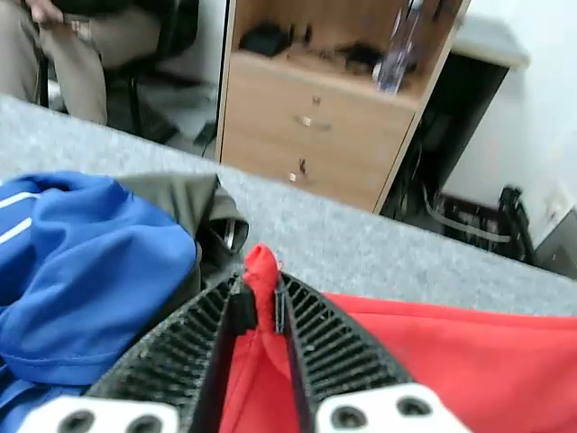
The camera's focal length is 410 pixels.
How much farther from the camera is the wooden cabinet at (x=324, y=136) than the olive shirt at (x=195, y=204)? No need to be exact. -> About 0.70 m.
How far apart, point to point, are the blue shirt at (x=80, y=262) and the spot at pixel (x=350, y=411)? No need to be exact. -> About 0.24 m.
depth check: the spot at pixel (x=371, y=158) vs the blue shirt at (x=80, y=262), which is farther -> The spot at pixel (x=371, y=158).
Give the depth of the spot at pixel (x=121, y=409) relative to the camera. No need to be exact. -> About 0.07 m.
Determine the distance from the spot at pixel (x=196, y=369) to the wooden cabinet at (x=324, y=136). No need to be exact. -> About 1.01 m.
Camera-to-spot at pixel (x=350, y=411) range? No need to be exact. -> About 0.07 m.
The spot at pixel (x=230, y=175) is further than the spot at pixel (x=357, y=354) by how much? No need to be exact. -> About 0.39 m.
